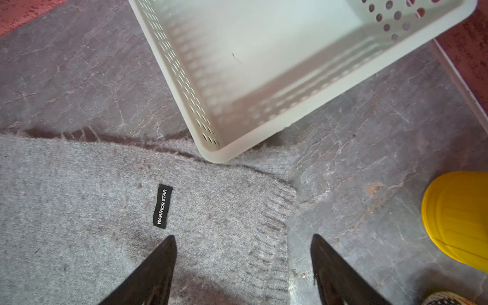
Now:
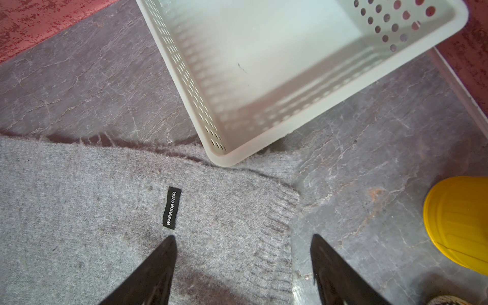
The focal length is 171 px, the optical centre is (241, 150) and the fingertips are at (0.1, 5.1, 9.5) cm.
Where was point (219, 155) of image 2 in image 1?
[211, 150]
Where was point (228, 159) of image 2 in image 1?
[222, 154]
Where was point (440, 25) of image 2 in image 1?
[445, 12]
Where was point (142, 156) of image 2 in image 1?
[130, 152]
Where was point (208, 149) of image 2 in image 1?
[199, 144]
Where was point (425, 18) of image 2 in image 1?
[430, 5]
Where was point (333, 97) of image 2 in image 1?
[331, 90]
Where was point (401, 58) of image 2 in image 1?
[403, 48]
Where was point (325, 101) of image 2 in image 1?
[324, 94]
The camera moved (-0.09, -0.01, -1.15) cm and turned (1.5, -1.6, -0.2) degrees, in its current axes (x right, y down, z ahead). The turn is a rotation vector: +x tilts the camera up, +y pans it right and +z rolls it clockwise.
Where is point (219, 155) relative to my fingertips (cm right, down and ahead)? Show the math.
In image 1: (211, 150)
Lens distortion: small
Corrected for the turn = (211, 150) rotated by (-1.5, 1.6, 0.2) degrees = (216, 154)
Parallax in x = 216 - 219 = -3 px, too small to triangulate
Estimated depth: about 16.1 cm
Right of the camera = (x - centre x) * depth / focal length = (219 - 241) * 16.1 / 171 = -2.1 cm
Down from the camera = (y - centre y) * depth / focal length = (155 - 150) * 16.1 / 171 = 0.5 cm
Offset = (right, down, depth) - fingertips = (-2.1, 0.5, 16.1) - (0.1, 5.1, 9.5) = (-2.2, -4.6, 6.6) cm
If I closed now, would that point be between the fingertips? no
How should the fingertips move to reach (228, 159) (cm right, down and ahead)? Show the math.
In image 1: (222, 154)
Lens distortion: small
Corrected for the turn = (222, 154) rotated by (-1.5, 1.6, 0.2) degrees = (227, 158)
Parallax in x = 227 - 228 = -1 px, too small to triangulate
Estimated depth: about 15.5 cm
Right of the camera = (x - centre x) * depth / focal length = (228 - 241) * 15.5 / 171 = -1.2 cm
Down from the camera = (y - centre y) * depth / focal length = (159 - 150) * 15.5 / 171 = 0.8 cm
Offset = (right, down, depth) - fingertips = (-1.2, 0.8, 15.5) - (0.1, 5.1, 9.5) = (-1.3, -4.3, 6.0) cm
If I closed now, would that point be between the fingertips? no
